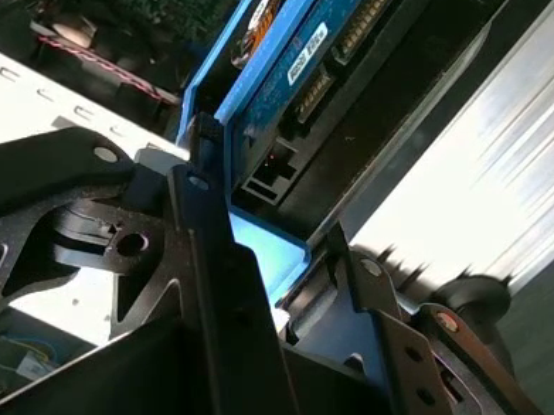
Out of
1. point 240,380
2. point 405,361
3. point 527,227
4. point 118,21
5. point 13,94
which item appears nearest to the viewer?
point 240,380

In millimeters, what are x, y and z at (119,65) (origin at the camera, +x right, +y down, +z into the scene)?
(-88, -80, 308)

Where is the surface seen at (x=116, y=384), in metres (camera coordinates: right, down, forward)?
(-0.021, 0.023, 0.071)

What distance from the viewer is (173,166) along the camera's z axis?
0.122 meters

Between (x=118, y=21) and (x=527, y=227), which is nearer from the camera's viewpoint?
(x=118, y=21)

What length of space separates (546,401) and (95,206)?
2015 millimetres

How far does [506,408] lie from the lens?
0.338 feet

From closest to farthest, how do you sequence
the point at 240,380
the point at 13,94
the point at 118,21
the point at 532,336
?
the point at 240,380 → the point at 118,21 → the point at 13,94 → the point at 532,336

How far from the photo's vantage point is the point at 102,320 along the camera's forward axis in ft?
2.010

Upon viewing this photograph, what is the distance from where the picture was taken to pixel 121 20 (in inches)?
14.43

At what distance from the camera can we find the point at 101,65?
0.974 feet

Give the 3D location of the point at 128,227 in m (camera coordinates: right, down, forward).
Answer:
(-0.030, 0.004, 0.111)

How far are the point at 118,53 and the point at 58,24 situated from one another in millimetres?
36

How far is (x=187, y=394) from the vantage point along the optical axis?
0.246 ft

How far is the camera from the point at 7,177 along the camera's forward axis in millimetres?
87

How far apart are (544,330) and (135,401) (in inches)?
71.23

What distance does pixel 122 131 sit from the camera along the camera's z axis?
1.006 feet

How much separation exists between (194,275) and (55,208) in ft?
0.104

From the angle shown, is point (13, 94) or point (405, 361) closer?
point (405, 361)

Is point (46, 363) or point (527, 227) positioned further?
point (46, 363)

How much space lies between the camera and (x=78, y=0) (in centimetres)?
35.4

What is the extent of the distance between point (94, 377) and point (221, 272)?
2.9 cm

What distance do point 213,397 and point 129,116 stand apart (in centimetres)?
26.0
